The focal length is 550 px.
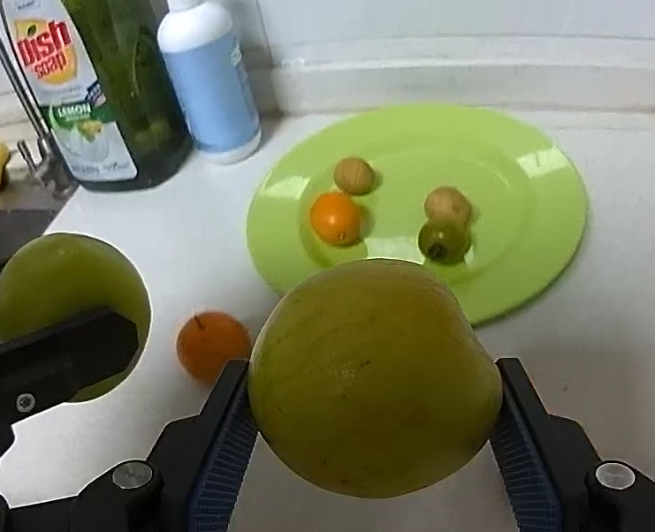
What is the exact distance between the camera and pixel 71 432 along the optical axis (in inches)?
11.53

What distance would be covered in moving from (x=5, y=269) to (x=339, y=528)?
0.179 meters

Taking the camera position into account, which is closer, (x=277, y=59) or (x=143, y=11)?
(x=143, y=11)

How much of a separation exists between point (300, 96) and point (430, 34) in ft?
0.428

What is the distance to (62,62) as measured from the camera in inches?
14.23

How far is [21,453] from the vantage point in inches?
11.28

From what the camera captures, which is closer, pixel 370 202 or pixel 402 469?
pixel 402 469

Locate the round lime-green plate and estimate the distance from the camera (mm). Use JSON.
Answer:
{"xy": [533, 182], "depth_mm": 345}

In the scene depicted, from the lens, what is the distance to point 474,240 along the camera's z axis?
33.1cm

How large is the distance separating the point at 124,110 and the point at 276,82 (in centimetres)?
14.5

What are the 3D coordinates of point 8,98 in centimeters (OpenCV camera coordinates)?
(-40.6, -19.9, 57.7)

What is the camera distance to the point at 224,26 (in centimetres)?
37.8

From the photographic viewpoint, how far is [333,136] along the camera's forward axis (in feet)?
1.372

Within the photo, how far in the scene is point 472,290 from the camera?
295 millimetres

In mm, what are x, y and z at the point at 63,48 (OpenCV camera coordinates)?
(-203, -159, 353)

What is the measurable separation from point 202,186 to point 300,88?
126mm

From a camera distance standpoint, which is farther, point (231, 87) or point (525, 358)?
point (231, 87)

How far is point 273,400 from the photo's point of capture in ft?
0.327
